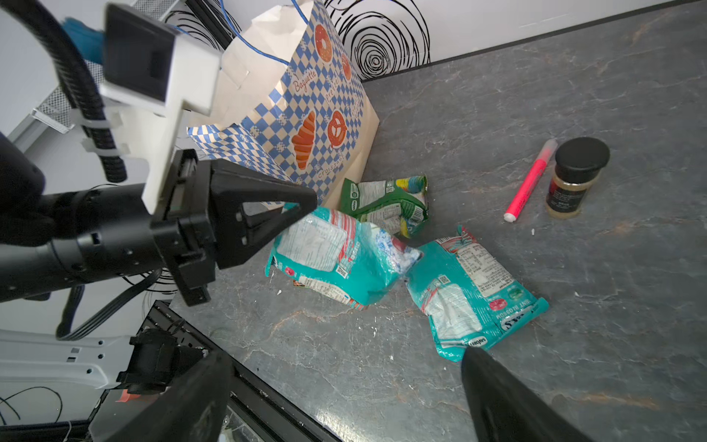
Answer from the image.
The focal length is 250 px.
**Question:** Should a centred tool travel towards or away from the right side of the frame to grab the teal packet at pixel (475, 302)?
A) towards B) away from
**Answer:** A

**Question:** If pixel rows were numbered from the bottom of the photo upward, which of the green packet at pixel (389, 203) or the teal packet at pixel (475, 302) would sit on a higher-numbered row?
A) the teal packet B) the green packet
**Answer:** B

